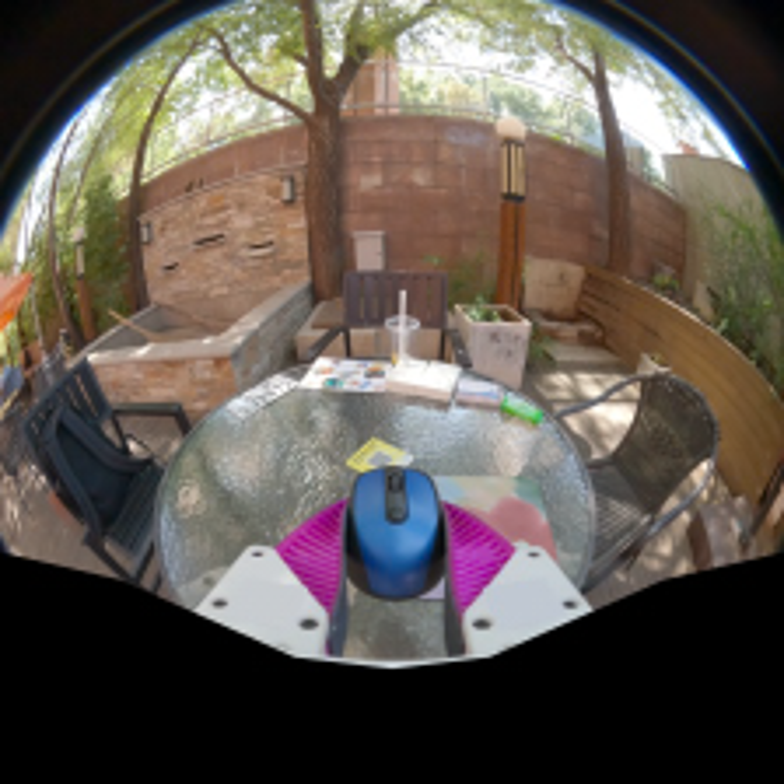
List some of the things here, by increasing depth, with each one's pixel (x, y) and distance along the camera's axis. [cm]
yellow card: [376, 453], 51.9 cm
green packet: [516, 407], 60.3 cm
white book: [428, 379], 67.8 cm
clear plastic cup: [400, 330], 73.6 cm
black metal chair: [369, 299], 136.3 cm
white planter box: [498, 351], 185.6 cm
wooden lamp post: [512, 278], 212.1 cm

